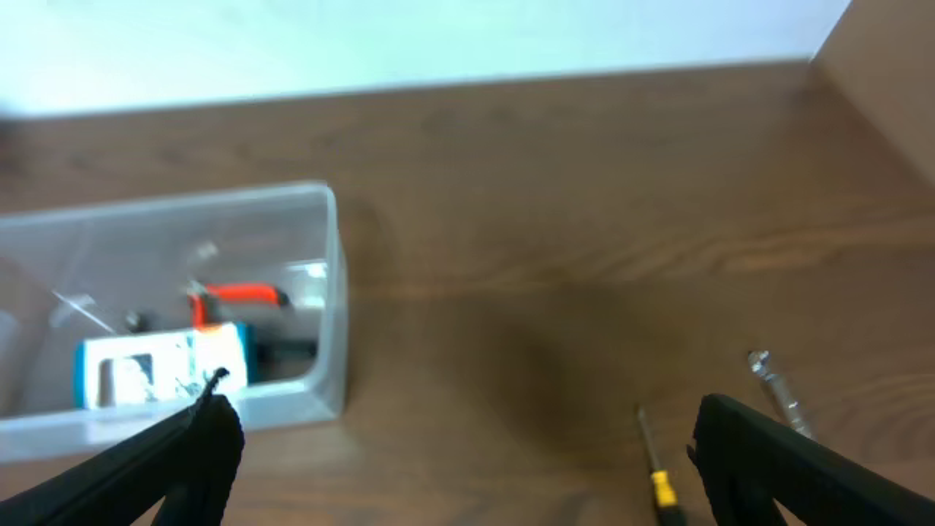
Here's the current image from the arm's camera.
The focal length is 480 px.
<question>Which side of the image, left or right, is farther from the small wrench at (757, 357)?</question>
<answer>Left.</answer>
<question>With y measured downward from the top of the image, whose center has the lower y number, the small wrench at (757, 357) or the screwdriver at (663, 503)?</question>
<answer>The small wrench.</answer>
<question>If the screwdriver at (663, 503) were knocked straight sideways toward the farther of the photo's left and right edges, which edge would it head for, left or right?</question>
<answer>Left.</answer>
